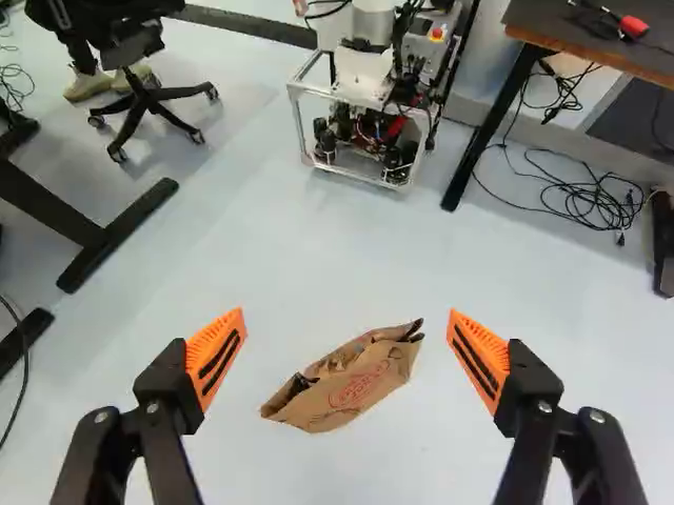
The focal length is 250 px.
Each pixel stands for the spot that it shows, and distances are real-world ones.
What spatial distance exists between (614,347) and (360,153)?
1205 mm

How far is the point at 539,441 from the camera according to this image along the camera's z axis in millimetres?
91

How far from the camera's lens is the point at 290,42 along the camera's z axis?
1.707 meters

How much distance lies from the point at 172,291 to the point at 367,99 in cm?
95.2

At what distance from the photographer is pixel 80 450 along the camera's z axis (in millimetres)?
86

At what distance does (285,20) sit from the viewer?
1837 mm

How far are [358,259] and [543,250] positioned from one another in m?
0.760

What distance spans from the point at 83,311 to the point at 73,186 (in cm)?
68.6

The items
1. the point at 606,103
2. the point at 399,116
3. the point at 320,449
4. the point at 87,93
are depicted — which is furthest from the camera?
the point at 87,93

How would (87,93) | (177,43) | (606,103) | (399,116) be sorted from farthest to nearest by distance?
(177,43), (87,93), (606,103), (399,116)

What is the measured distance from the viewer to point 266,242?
1.020 m

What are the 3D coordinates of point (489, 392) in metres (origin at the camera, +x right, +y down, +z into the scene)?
(0.072, 0.068, 0.128)

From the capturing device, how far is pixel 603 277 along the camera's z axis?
3.198ft

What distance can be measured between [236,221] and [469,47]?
4.204 ft

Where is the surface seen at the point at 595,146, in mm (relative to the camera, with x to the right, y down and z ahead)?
(1167, -539, 1157)

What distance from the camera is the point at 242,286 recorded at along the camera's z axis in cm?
93.7

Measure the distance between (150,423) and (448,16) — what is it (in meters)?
1.272

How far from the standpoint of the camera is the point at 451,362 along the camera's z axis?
2.738 feet

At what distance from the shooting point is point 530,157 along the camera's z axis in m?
1.252

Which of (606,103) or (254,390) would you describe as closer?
(254,390)

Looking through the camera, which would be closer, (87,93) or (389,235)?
(389,235)

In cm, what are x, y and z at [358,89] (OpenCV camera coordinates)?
(3.4, -53.6, 78.4)

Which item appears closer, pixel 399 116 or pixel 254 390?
pixel 254 390
